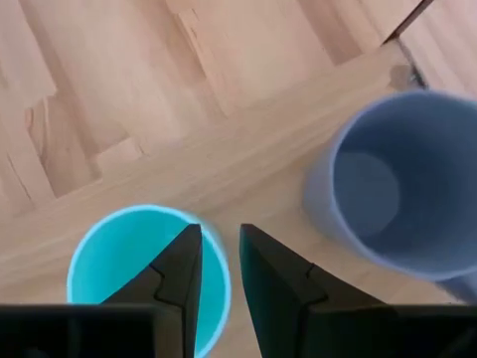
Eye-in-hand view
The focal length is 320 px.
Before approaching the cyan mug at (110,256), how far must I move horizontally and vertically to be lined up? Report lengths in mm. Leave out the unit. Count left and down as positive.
[63, 56]
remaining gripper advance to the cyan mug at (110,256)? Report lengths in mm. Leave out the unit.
73
